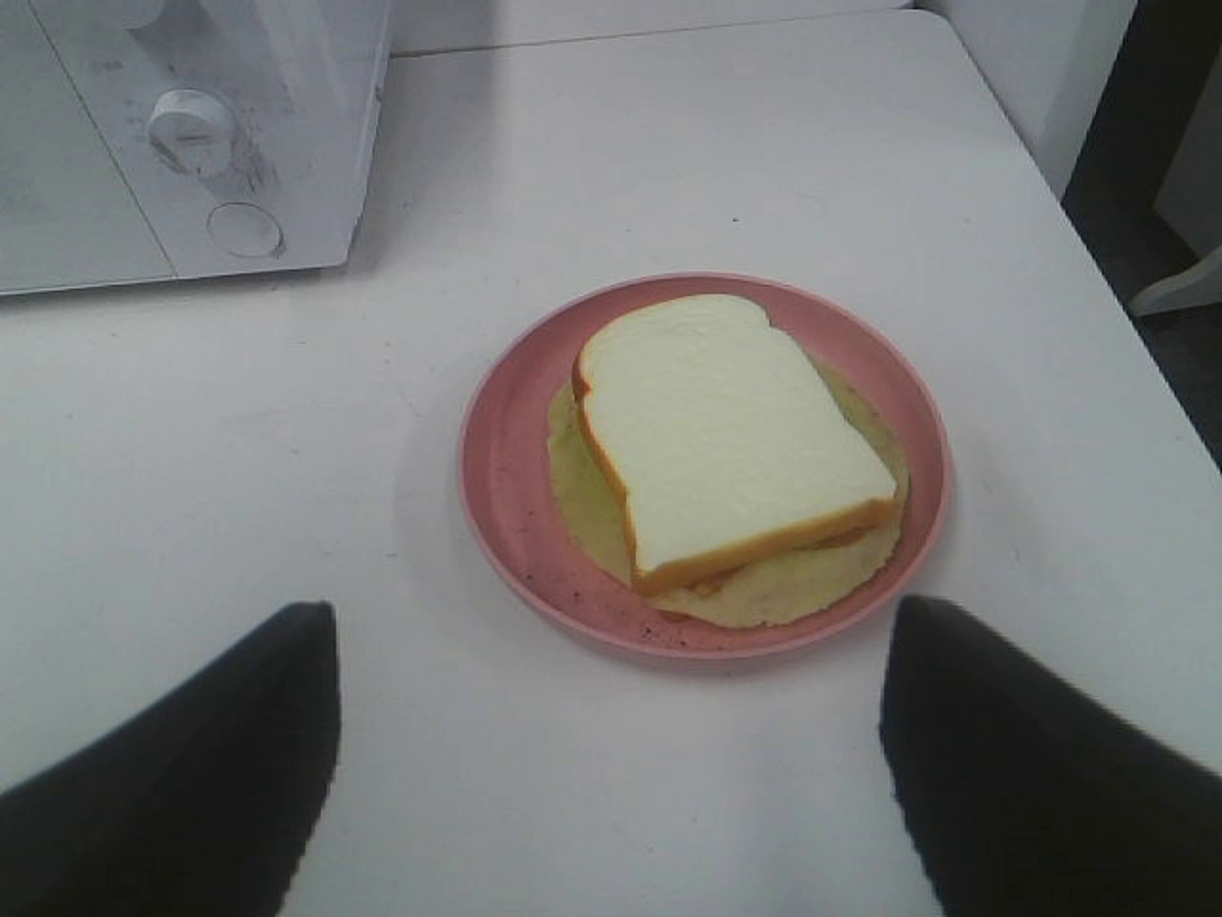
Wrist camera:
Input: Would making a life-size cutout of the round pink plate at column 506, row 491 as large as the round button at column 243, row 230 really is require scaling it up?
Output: no
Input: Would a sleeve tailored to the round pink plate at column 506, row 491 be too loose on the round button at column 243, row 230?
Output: yes
